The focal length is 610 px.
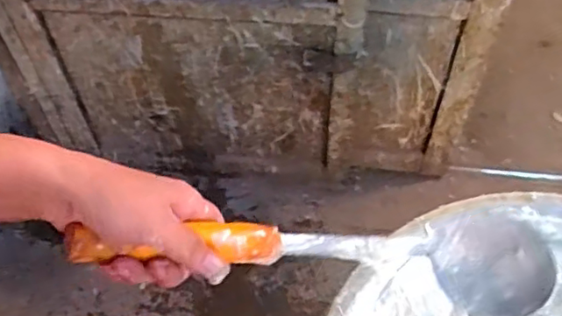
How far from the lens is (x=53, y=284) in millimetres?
1426

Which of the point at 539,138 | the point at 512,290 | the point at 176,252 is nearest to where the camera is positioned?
the point at 176,252

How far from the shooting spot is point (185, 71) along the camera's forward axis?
4.209 feet

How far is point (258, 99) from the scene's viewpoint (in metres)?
1.307

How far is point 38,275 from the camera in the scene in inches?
56.96

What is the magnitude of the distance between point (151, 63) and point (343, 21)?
1.416 feet

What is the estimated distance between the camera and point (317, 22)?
3.613ft

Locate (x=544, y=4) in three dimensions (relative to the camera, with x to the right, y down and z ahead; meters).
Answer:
(0.828, -0.483, 1.926)

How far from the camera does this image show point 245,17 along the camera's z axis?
1114 millimetres

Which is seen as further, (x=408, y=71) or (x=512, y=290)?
(x=408, y=71)

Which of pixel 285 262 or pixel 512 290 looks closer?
pixel 512 290

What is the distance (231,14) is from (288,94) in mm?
244

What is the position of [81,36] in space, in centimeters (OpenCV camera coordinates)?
(-41.5, -25.3, 124.1)

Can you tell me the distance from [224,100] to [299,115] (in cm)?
17.2

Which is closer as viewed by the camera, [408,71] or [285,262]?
[408,71]

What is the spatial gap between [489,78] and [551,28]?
0.303 metres

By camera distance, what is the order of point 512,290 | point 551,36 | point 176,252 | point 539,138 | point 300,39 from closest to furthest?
1. point 176,252
2. point 512,290
3. point 300,39
4. point 539,138
5. point 551,36

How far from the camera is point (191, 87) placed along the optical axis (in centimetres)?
131.9

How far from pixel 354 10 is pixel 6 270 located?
1.031 m

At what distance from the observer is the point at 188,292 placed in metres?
1.411

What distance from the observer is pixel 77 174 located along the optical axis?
363 millimetres

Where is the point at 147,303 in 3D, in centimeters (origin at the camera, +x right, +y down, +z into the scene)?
(-30.6, 33.4, 138.5)

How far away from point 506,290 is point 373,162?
39.71 inches
